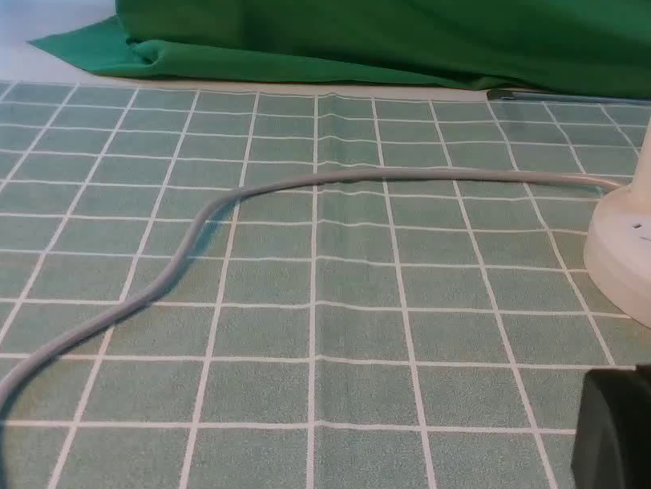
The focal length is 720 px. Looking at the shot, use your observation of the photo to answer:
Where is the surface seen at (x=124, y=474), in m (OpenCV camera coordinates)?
(-0.076, 0.087, 0.280)

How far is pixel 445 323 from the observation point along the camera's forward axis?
1.173 ft

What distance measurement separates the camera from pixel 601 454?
10.0 centimetres

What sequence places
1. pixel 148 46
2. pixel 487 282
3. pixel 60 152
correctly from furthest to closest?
pixel 148 46, pixel 60 152, pixel 487 282

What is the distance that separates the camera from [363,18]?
0.604 metres

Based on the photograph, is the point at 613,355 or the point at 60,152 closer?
the point at 613,355

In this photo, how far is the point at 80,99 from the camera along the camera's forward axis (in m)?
0.565

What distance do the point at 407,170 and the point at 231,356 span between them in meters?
0.208

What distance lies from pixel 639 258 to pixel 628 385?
27.7cm

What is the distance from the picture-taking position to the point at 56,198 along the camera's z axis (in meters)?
0.443

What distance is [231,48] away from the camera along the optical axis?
62.2cm

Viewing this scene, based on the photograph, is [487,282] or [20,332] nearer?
[20,332]

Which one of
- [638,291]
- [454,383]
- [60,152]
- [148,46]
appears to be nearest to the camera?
[454,383]

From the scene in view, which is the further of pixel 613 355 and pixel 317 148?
pixel 317 148

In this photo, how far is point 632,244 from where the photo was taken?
0.367m

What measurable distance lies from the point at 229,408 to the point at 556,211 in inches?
9.85

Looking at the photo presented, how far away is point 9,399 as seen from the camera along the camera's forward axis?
31.0cm

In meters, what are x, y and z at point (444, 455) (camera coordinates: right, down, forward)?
(0.048, 0.085, 0.291)

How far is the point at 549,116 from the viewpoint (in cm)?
57.2

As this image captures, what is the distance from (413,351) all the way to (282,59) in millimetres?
349

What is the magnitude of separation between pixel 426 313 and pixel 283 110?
0.257 meters

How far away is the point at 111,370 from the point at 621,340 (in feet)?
0.791

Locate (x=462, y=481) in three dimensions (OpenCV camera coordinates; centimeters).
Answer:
(5.3, 9.2, 28.0)
